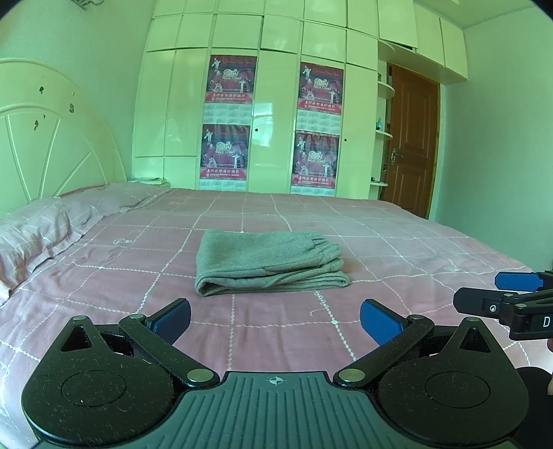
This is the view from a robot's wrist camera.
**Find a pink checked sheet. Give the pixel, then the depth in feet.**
<397, 242>, 2.6 feet

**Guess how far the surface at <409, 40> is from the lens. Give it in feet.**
About 5.6 feet

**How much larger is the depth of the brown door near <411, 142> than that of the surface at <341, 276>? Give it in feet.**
About 6.5 feet

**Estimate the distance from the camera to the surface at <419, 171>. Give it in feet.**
About 8.6 feet

